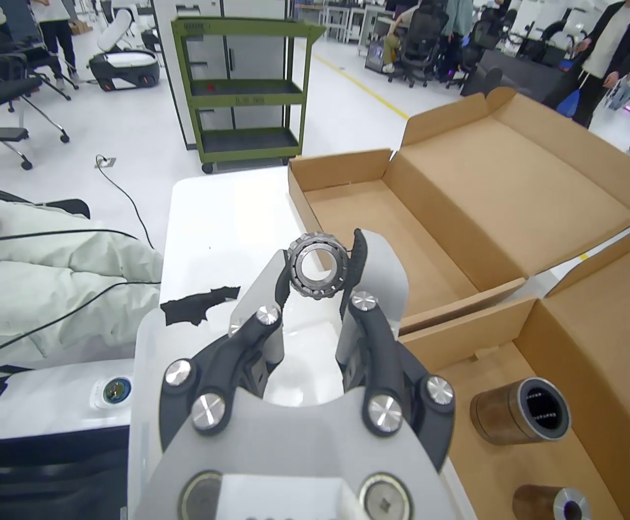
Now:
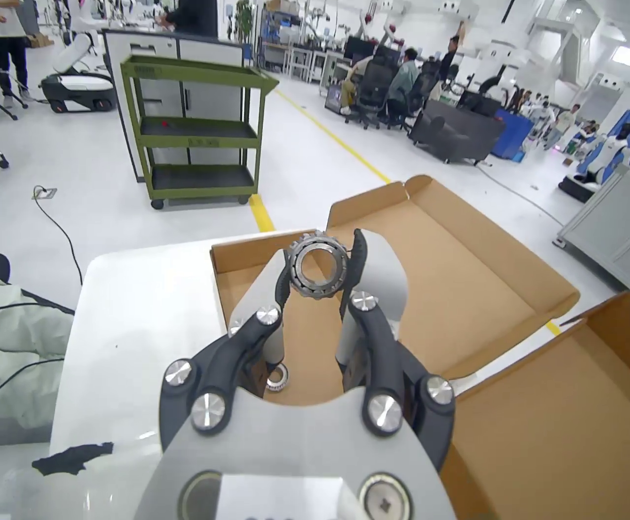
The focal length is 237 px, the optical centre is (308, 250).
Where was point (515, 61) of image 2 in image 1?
[581, 3]
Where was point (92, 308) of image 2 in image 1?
[178, 221]
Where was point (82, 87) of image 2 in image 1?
[127, 64]
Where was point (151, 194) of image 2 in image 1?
[202, 157]
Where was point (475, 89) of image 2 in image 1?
[537, 37]
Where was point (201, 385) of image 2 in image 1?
on the gripper
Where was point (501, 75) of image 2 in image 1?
[566, 20]
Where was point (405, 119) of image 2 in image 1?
[455, 75]
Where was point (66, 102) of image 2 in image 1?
[113, 80]
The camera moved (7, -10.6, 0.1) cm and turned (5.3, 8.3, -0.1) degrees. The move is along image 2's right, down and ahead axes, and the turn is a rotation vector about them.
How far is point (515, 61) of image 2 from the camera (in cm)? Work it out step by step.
Same point in image 1: (581, 3)
Lens distortion: too large to triangulate
Depth ≈ 240.0 cm
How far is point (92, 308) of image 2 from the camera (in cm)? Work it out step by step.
Same point in image 1: (178, 221)
Lens distortion: too large to triangulate
Depth ≈ 35.7 cm
